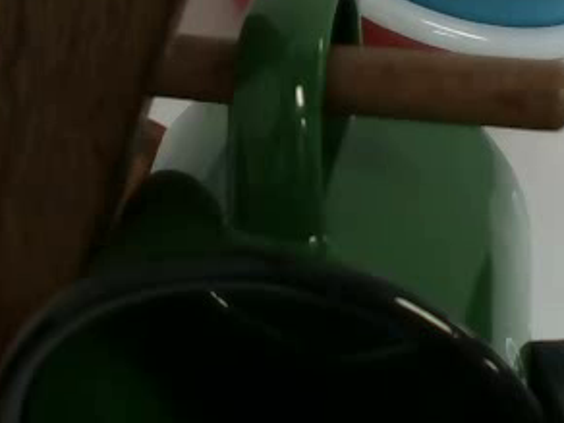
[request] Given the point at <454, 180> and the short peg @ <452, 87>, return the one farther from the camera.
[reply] It's the point at <454, 180>.
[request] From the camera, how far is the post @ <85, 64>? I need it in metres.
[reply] Estimated at 0.147 m.
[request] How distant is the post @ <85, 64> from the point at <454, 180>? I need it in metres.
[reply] roughly 0.070 m
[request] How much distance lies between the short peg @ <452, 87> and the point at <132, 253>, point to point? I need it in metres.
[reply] roughly 0.048 m
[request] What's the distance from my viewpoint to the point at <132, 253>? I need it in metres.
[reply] 0.159 m or so.
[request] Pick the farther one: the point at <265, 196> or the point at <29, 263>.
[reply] The more distant is the point at <29, 263>.
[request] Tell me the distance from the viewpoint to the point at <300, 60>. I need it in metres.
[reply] I'd say 0.153 m.
